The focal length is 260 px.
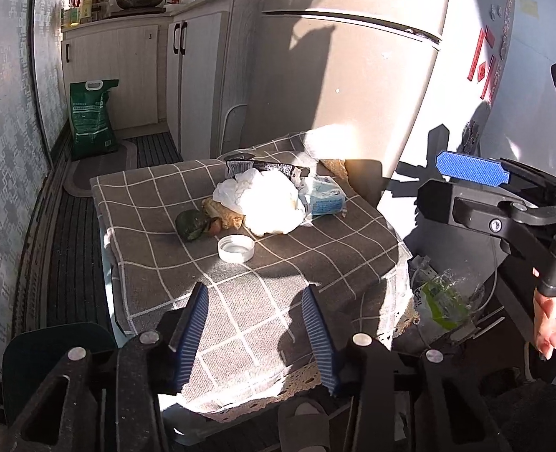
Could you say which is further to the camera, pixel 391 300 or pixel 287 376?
pixel 391 300

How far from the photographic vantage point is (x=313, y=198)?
0.886 feet

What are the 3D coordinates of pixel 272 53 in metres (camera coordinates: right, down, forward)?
(-0.003, -0.337, 0.419)

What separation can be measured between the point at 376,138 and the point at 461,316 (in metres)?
0.455

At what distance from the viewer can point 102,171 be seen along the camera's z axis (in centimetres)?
97.7

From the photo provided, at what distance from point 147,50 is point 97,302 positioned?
1211 millimetres

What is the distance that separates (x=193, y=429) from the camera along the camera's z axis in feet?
0.953

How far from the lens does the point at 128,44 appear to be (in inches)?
34.84

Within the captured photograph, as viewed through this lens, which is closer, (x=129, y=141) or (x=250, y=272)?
(x=250, y=272)

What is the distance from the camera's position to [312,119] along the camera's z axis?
377 mm

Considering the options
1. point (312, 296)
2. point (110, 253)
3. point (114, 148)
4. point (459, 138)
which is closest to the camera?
point (312, 296)

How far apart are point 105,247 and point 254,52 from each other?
52.1cm

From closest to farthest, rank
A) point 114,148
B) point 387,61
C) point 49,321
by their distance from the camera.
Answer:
point 387,61 → point 49,321 → point 114,148

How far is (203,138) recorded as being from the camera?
700mm

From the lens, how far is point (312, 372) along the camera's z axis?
0.760ft

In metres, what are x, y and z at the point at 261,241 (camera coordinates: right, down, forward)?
(-0.016, 0.014, 0.243)

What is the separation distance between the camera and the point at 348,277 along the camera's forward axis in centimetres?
21.2

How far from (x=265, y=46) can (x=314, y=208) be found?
39.4 centimetres

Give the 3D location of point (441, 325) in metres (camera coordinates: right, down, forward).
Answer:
(0.360, 0.213, 0.443)

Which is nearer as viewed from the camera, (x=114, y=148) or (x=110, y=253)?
(x=110, y=253)

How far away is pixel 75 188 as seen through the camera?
0.858 metres

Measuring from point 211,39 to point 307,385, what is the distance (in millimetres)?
716

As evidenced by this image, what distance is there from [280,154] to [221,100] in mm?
334
